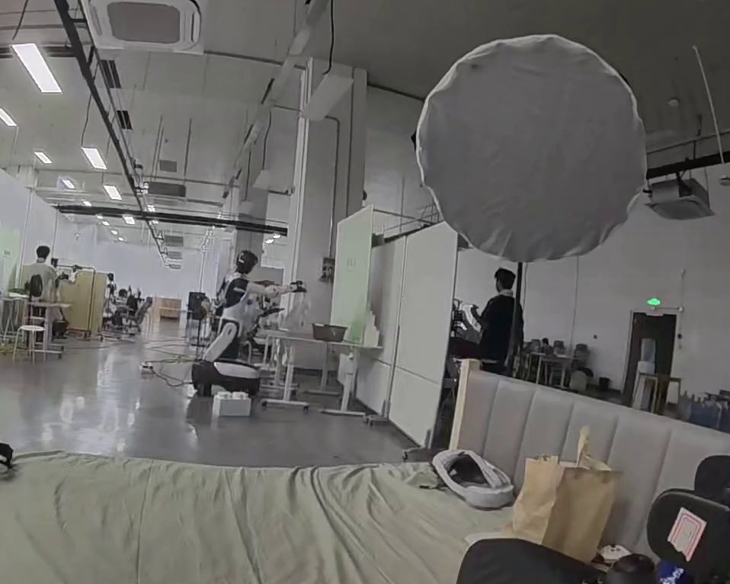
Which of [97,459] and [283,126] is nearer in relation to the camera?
[97,459]

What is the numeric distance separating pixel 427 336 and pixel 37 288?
523.0 centimetres

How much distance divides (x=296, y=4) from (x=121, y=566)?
624.5 centimetres

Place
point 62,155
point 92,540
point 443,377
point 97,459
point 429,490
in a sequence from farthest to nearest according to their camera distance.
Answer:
point 62,155, point 443,377, point 429,490, point 97,459, point 92,540

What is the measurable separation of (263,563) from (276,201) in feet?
23.265

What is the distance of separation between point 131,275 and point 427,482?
646.3 centimetres

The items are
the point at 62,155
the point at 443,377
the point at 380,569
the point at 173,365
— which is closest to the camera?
the point at 380,569

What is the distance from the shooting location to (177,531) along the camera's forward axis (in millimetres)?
731

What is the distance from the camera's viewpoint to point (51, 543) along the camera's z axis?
21.17 inches

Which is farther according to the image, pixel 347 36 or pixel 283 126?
pixel 283 126

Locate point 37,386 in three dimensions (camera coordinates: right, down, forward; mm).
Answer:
(-3071, 886, 3220)

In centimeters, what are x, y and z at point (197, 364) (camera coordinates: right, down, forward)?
(-164.0, 72.4, 402.6)

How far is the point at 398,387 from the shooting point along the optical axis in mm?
3856

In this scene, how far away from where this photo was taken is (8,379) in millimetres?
3170

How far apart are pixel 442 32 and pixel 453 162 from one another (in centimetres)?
503.7

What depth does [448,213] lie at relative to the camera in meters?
1.600

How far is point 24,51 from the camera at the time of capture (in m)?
2.967

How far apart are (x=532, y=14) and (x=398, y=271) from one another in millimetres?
3831

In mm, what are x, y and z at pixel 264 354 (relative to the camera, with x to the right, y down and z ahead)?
(-1149, 731, 4906)

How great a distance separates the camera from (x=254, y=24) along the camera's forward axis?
213.67 inches

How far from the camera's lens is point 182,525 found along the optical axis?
76.0 cm

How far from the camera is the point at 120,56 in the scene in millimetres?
5778

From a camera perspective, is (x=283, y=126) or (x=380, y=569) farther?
(x=283, y=126)
